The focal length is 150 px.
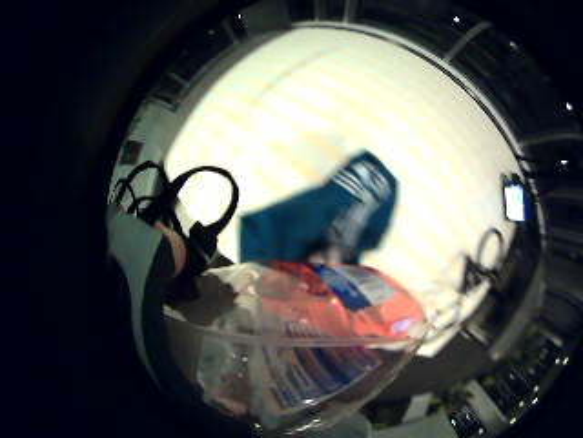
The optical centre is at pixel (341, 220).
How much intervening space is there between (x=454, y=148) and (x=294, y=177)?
0.40 m

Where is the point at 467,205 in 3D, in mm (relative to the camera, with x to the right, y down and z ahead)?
(321, -40, 291)

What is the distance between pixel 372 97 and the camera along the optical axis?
0.27 metres

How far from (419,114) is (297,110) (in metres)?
0.30

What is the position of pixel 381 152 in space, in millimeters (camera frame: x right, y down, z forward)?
(81, -140, 278)

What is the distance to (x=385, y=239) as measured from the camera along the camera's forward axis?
0.932ft

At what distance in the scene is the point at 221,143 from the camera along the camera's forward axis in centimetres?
26.5

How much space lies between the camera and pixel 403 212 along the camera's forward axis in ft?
0.93

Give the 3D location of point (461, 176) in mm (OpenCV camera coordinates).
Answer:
(307, -114, 288)

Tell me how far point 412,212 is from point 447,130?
0.27 metres

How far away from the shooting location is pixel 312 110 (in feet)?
0.89

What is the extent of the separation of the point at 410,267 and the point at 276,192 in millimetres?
315

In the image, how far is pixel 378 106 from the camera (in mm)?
275

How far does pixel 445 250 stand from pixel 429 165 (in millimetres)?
202

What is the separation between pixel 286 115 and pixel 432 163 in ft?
1.15

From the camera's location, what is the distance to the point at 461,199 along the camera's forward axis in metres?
0.29

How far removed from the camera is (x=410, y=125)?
27.9 cm

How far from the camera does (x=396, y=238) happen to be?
285mm
